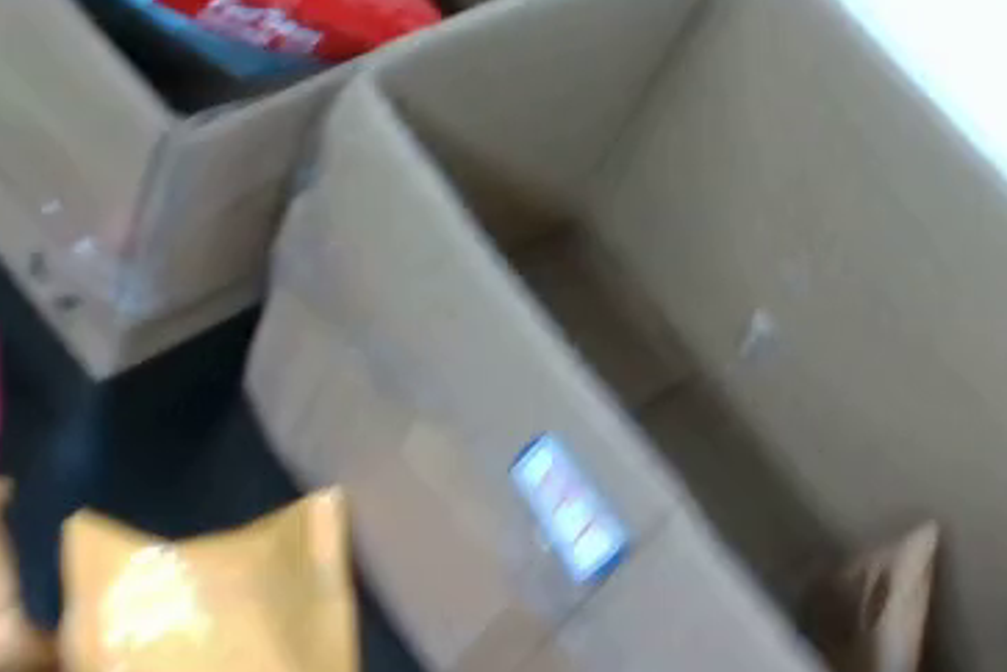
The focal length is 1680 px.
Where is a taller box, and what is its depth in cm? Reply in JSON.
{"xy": [131, 212], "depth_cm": 49.8}
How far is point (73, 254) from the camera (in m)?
0.537
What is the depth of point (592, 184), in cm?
66.6
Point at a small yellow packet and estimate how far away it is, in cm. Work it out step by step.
Position in the image: (217, 628)
Endpoints: (65, 619), (353, 602)
Size in pixels = √((353 − 65)² + (619 − 602)²) = 289 px
Real size ≈ 9.1 cm
Distance from the camera = focal length × real size / size in pixels = 1680 × 9.1 / 289 = 52.9 cm
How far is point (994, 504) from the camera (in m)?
0.596
